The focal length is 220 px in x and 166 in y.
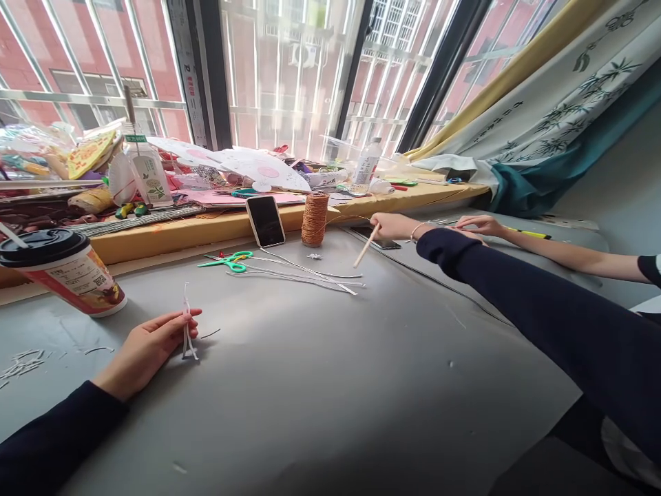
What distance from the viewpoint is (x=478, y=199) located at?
4.409ft

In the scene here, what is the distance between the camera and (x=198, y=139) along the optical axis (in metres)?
0.842

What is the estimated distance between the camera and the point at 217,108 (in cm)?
79.2

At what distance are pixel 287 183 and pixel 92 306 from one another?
2.187ft

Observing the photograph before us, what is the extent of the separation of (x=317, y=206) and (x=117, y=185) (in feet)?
1.562

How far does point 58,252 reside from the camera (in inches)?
7.53

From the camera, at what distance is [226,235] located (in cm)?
52.0

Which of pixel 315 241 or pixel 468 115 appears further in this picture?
pixel 468 115

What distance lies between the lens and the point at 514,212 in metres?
1.385

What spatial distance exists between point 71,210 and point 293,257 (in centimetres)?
57.1

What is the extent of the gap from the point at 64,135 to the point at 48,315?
33.33 inches

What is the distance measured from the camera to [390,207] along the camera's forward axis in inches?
33.04

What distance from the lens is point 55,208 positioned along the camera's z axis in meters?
0.379

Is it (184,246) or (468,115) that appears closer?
(184,246)

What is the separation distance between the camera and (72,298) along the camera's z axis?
228mm

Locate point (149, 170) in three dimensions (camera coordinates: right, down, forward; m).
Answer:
(-0.433, -0.253, 0.445)

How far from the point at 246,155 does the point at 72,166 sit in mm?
531

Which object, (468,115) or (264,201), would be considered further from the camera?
(468,115)

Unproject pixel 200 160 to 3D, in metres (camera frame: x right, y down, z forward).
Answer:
(-0.406, -0.367, 0.617)

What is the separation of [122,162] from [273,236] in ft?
1.414

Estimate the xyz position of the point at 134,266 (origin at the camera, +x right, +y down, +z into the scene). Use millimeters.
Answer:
(-444, 56, 402)
